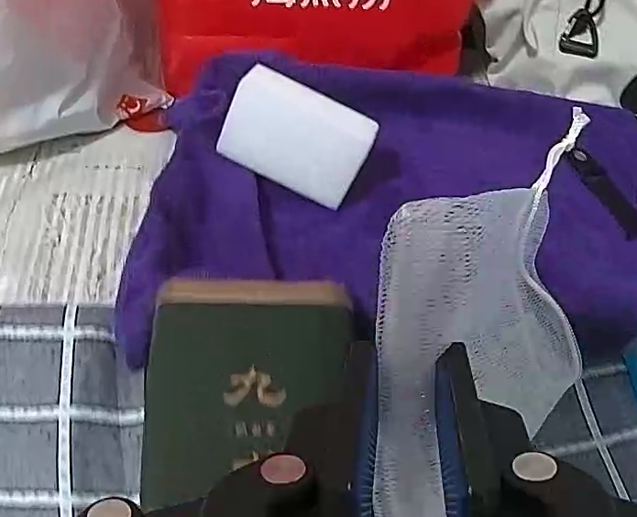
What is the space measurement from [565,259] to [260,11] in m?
0.26

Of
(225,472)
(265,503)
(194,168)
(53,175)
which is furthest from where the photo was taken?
(53,175)

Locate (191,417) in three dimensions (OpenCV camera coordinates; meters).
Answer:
(-0.044, 0.053, 0.182)

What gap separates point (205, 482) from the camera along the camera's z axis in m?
0.17

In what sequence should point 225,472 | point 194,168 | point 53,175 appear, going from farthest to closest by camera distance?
point 53,175 → point 194,168 → point 225,472

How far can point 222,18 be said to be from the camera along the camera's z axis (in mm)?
360

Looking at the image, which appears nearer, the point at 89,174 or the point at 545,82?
the point at 89,174

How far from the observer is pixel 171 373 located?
7.59 inches

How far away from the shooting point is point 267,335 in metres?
0.21

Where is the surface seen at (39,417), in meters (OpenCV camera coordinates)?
(-0.127, 0.072, 0.225)

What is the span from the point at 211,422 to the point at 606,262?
26.4 centimetres

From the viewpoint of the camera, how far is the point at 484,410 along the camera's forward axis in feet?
0.30

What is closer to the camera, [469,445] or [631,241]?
[469,445]

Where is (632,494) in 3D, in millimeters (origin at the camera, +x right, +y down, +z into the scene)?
(148, 120, 228)

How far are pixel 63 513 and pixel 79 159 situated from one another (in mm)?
230

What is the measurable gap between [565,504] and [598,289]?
0.880 ft

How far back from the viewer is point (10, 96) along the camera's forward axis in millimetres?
295

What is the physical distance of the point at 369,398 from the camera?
9.9 cm

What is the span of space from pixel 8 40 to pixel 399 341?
274 millimetres

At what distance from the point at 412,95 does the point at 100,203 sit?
226 mm

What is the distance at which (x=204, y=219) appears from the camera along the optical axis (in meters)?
0.29

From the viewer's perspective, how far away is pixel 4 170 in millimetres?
336

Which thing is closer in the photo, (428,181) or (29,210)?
(29,210)
